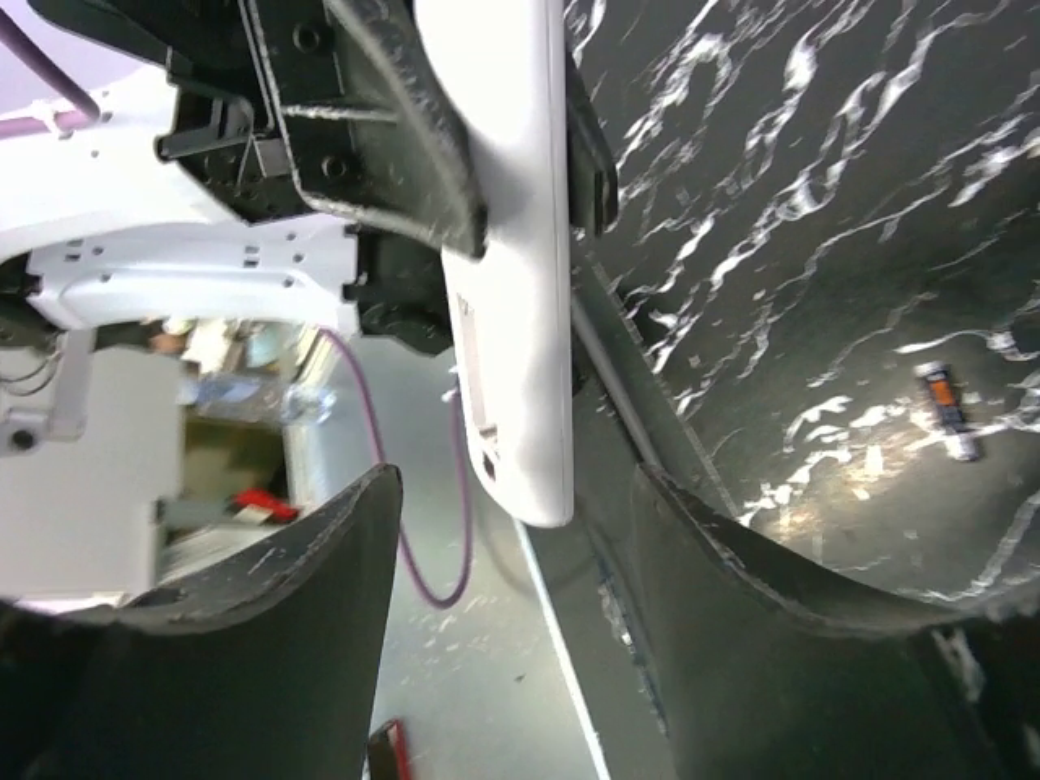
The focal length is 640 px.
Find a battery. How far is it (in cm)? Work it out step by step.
Pixel: (933, 374)
Endpoints: (929, 363), (969, 461)
Apparent size = sqrt((969 - 929)**2 + (461 - 363)**2) = 106 px
Actual size ~ 4.5 cm
Depth = focal length * actual size / apparent size = 640 * 4.5 / 106 = 27.2 cm
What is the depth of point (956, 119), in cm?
28.6
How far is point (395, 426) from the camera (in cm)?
69.3
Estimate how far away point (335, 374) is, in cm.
86.7
